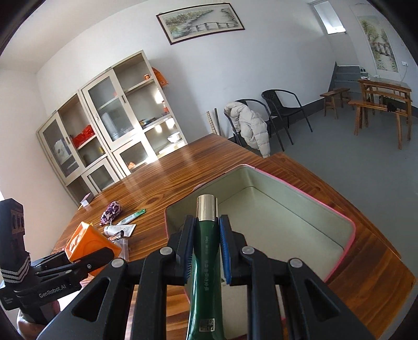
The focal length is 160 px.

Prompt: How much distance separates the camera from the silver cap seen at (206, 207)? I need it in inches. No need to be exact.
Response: about 5 inches

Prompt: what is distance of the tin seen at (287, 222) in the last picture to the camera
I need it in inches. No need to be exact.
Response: about 9 inches

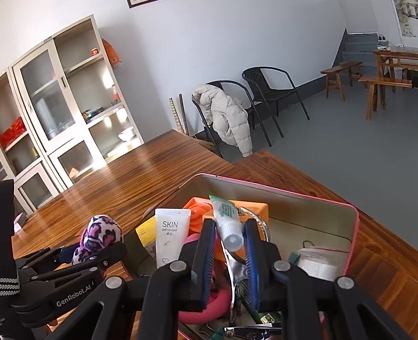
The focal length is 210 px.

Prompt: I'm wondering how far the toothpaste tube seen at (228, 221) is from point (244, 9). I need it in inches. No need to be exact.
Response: about 112 inches

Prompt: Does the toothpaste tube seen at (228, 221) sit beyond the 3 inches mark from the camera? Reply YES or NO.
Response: YES

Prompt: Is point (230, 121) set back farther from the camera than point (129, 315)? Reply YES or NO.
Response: YES

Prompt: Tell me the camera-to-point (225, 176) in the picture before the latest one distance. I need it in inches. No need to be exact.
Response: about 12 inches

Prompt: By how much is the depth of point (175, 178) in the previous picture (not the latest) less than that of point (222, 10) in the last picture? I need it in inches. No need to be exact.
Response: 56 inches

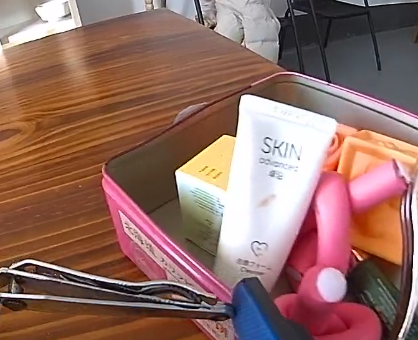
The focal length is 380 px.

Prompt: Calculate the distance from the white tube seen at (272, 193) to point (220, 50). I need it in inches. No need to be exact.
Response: about 16 inches

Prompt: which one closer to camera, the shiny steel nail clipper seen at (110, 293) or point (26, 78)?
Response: the shiny steel nail clipper seen at (110, 293)

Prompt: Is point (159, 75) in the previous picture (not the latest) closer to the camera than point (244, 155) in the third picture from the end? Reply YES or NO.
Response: NO

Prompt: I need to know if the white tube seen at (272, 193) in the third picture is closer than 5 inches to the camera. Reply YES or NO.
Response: NO

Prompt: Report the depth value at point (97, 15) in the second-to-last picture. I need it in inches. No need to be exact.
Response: about 58 inches

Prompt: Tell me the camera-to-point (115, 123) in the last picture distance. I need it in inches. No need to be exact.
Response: about 15 inches

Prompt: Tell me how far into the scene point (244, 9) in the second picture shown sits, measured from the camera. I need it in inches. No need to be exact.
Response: about 81 inches

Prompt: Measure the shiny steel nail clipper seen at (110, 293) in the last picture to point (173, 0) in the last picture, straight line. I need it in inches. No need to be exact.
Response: about 86 inches

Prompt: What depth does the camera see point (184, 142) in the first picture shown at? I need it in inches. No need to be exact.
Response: about 69 inches

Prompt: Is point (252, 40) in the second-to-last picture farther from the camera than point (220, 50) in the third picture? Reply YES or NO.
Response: YES

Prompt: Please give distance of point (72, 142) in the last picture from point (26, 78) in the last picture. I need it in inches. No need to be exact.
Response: about 10 inches

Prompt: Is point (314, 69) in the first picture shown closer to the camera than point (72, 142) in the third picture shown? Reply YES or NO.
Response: NO

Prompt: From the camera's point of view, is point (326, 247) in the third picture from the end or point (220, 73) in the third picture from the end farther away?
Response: point (220, 73) in the third picture from the end

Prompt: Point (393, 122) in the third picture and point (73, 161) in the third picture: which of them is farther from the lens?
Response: point (73, 161) in the third picture

